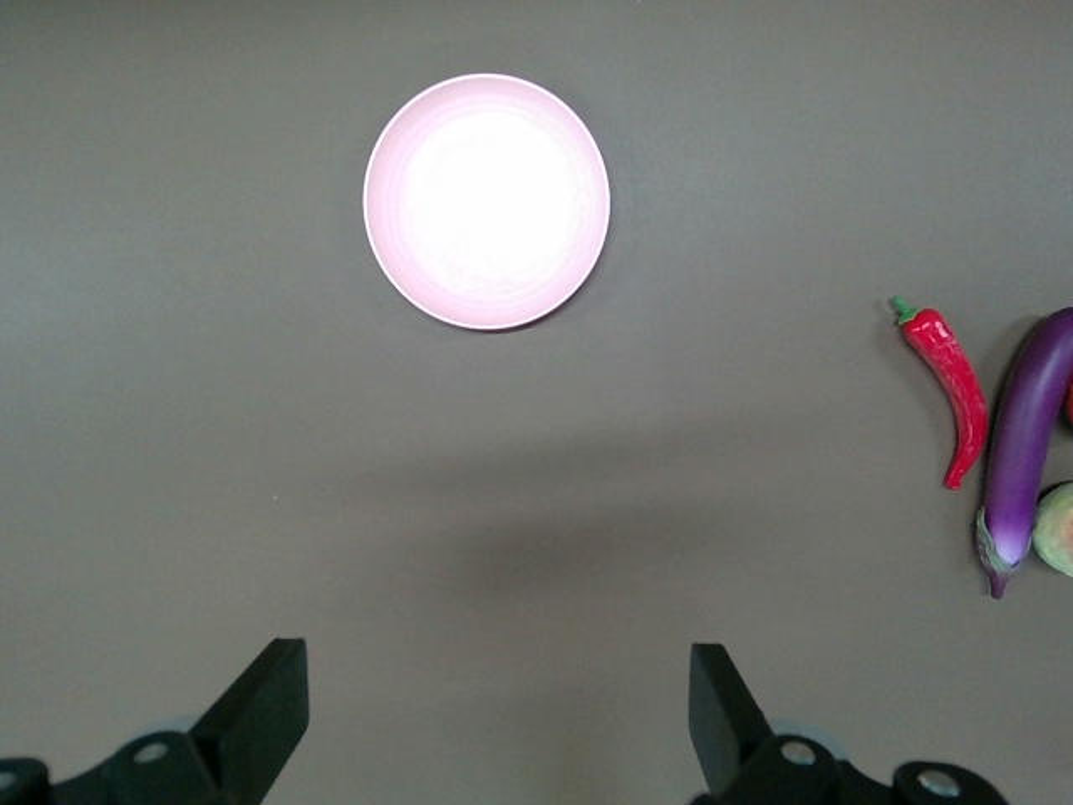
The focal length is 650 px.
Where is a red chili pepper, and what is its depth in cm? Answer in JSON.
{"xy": [926, 327], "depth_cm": 52.6}
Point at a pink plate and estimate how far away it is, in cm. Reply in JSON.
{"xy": [487, 176], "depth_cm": 52.7}
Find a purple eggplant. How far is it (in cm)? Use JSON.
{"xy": [1041, 373], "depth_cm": 51.1}
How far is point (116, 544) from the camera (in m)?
0.599
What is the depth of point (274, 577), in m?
0.599
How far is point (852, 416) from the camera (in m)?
0.557
